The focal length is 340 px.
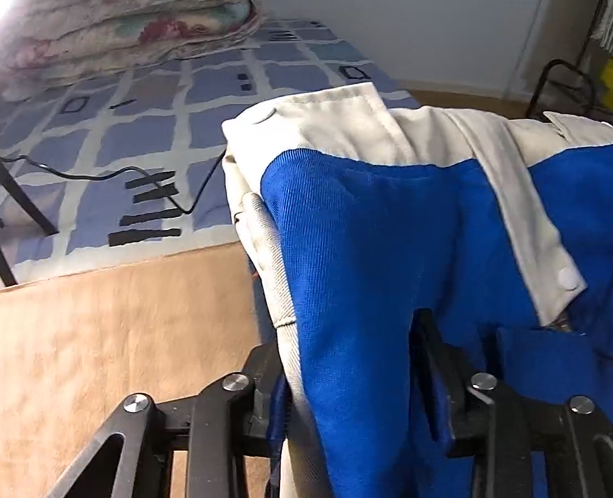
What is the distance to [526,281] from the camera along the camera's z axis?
0.149 m

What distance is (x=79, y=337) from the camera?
0.710 ft

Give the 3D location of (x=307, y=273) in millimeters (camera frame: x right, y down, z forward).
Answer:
(0, 6, 86)

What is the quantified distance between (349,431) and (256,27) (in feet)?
2.885

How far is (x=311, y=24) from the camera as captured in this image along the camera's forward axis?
1.013 meters

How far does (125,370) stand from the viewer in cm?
20.6

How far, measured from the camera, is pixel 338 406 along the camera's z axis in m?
0.076

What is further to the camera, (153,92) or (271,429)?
(153,92)

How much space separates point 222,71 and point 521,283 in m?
0.685

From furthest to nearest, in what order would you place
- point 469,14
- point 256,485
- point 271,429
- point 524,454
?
point 469,14 > point 256,485 > point 271,429 > point 524,454

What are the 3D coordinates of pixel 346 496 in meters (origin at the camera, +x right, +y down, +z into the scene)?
(0.008, 0.066, 0.072)

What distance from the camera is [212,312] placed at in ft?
0.799

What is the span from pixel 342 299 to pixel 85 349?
232mm

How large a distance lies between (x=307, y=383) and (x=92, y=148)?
0.515 meters

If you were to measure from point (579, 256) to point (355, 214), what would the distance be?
0.561ft

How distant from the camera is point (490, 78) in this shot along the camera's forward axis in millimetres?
1453

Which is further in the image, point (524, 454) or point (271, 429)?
point (271, 429)

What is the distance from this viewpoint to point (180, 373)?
210mm

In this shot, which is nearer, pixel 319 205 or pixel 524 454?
pixel 524 454

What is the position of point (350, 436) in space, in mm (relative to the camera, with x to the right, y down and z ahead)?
(9, 47, 74)

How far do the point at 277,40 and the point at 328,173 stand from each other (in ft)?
2.981

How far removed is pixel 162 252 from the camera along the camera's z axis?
1.002 ft

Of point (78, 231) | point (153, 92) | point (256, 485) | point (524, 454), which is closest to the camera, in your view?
point (524, 454)
